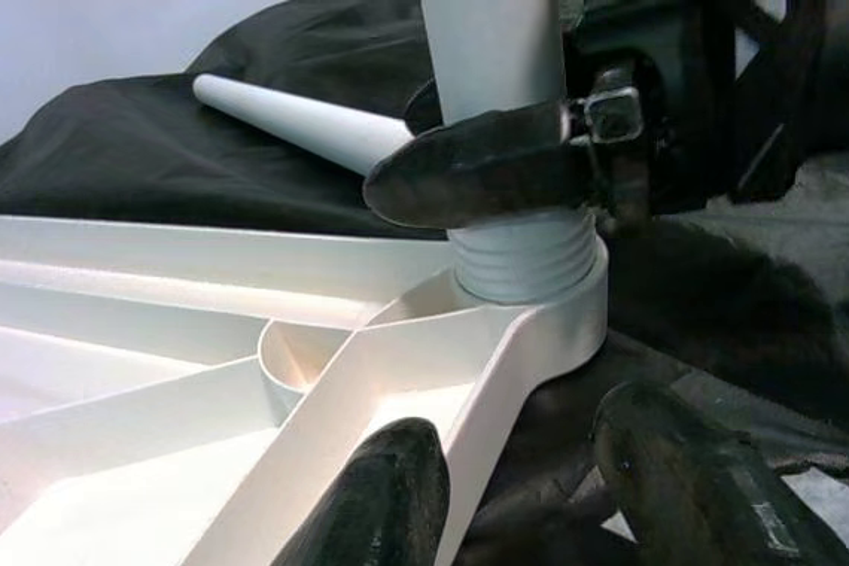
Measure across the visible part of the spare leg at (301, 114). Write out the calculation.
Actual size ≈ 2.9 cm
Edge pixels: (295, 145), (306, 97)
Size in the image = √((306 − 295)² + (145 − 97)²) = 49 px
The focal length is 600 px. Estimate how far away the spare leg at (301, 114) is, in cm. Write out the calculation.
Distance = focal length × actual size ÷ size in the image = 600 × 2.9 ÷ 49 = 35.5 cm
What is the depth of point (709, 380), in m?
0.188
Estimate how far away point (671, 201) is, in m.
0.160
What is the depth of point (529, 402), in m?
0.195
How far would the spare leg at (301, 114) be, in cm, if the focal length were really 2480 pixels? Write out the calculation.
Distance = focal length × actual size ÷ size in the image = 2480 × 2.9 ÷ 49 = 146.8 cm
